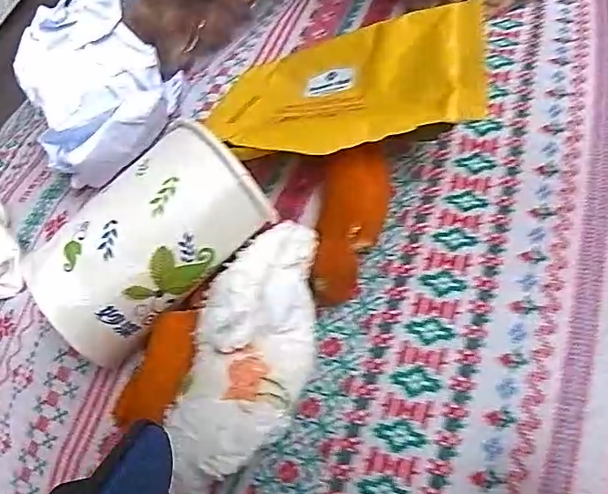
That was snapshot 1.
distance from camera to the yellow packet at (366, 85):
21 cm.
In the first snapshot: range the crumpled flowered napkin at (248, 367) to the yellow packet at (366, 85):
12 cm.
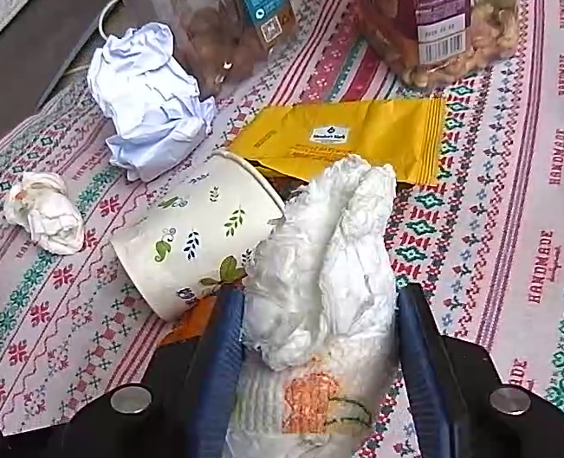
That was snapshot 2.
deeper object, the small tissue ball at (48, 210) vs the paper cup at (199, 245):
The small tissue ball.
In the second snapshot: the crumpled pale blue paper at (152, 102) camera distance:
33 cm.
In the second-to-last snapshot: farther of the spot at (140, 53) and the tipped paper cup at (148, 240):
The spot at (140, 53).
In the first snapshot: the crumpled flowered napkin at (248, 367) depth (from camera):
16 cm.
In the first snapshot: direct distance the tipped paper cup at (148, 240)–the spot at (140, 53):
14 cm.
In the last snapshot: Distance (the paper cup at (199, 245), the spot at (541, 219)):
18 cm.
